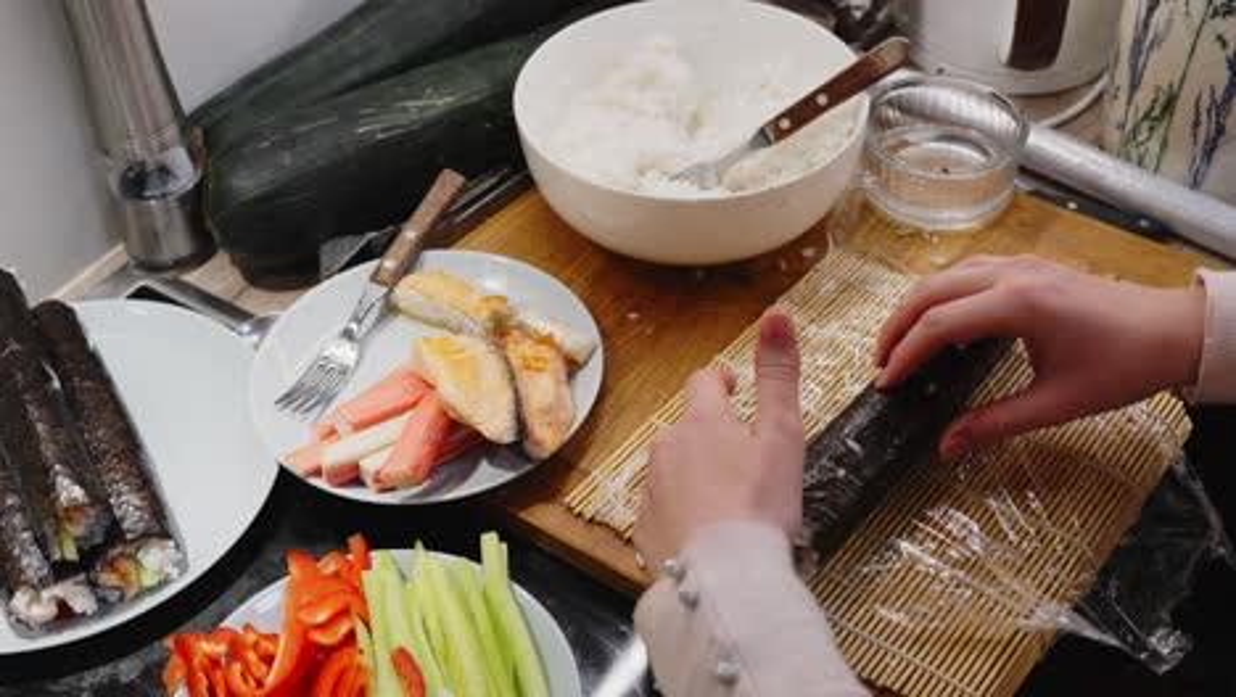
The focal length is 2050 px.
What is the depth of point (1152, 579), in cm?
108.8
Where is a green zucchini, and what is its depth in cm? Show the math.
Pixel: (363, 157)
Opposite edges: (212, 231), (548, 35)
Size in pixels = sqrt((548 - 212)^2 + (231 - 35)^2) = 389 px
Real size ≈ 23.9 cm
Depth = focal length * real size / size in pixels = 2050 * 23.9 / 389 = 126.0 cm
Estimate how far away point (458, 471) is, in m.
1.104
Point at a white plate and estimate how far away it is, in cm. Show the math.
Pixel: (397, 352)
Opposite edges: (249, 389), (598, 339)
Size in pixels = sqrt((598 - 249)^2 + (389 - 339)^2) = 353 px
Real size ≈ 20.3 cm
Depth = focal length * real size / size in pixels = 2050 * 20.3 / 353 = 117.9 cm
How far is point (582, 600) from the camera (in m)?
1.080
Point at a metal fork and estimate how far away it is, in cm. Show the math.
Pixel: (368, 302)
Opposite edges: (297, 415), (455, 172)
Size in pixels = sqrt((455 - 297)^2 + (415 - 172)^2) = 290 px
Real size ≈ 16.5 cm
Depth = focal length * real size / size in pixels = 2050 * 16.5 / 290 = 116.6 cm
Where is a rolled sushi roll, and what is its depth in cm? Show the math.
Pixel: (112, 463)
Opposite edges: (56, 302), (151, 587)
Size in pixels = sqrt((151 - 56)^2 + (587 - 302)^2) = 300 px
Real size ≈ 15.8 cm
Depth = focal length * real size / size in pixels = 2050 * 15.8 / 300 = 108.0 cm
